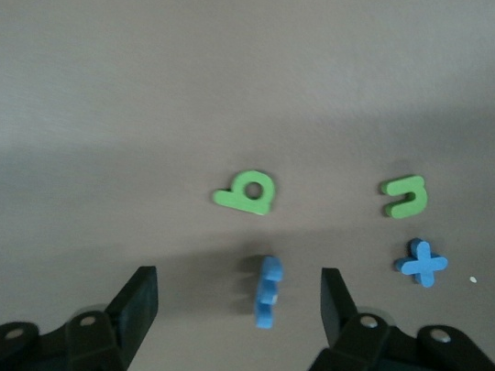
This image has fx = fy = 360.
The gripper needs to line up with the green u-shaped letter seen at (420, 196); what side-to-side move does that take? Right: 11 centimetres
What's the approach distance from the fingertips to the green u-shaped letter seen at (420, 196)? 5 centimetres
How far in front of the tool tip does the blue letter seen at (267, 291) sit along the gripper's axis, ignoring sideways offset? 3 centimetres
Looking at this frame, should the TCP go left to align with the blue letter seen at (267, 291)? Nope
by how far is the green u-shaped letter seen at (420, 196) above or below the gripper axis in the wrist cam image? Up: 4 centimetres
